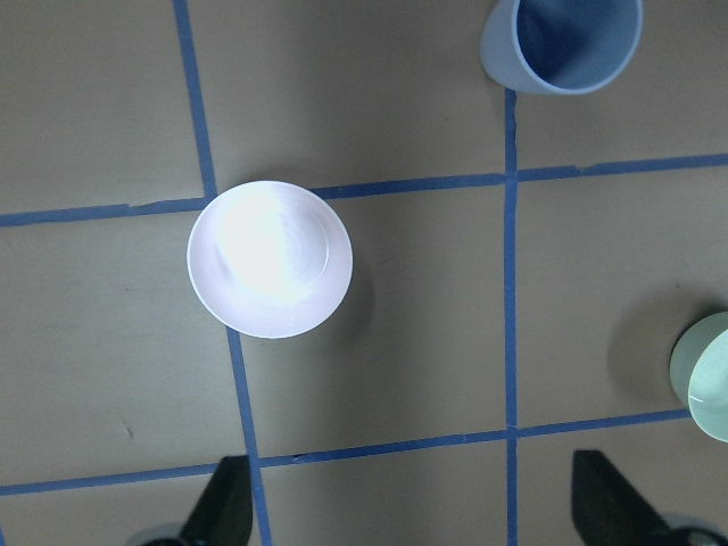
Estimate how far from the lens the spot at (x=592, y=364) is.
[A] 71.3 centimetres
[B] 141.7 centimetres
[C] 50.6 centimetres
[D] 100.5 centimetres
C
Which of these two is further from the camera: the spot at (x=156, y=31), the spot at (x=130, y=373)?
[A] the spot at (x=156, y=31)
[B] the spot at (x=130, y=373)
B
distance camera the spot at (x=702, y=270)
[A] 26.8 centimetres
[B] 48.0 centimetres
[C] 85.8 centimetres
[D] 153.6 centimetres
B
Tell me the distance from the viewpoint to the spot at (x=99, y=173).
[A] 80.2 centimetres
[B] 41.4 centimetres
B
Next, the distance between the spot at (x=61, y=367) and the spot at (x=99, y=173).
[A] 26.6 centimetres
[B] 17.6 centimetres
B
